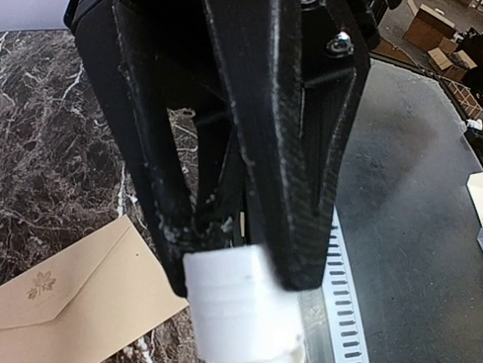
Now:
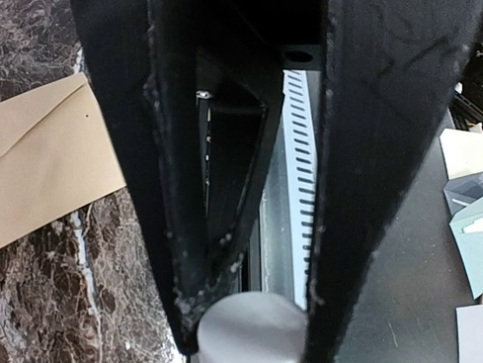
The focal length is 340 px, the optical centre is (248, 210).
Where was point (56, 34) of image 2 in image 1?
[96, 178]
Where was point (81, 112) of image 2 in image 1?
[132, 252]
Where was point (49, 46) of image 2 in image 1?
[93, 192]
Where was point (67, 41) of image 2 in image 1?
[107, 184]
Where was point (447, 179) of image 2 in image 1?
[480, 226]
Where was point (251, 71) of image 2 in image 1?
moved
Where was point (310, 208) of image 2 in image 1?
[344, 297]
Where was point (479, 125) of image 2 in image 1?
out of view
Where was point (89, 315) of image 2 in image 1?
out of view
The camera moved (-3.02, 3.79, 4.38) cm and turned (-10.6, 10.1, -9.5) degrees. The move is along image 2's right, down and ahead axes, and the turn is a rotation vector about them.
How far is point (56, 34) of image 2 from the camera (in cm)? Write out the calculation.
Match in image 1: (96, 178)
Lens distortion: too large to triangulate
Estimated depth ≈ 24.8 cm
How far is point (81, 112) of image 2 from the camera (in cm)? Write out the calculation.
Match in image 1: (132, 252)
Lens distortion: too large to triangulate
Estimated depth ≈ 23.5 cm
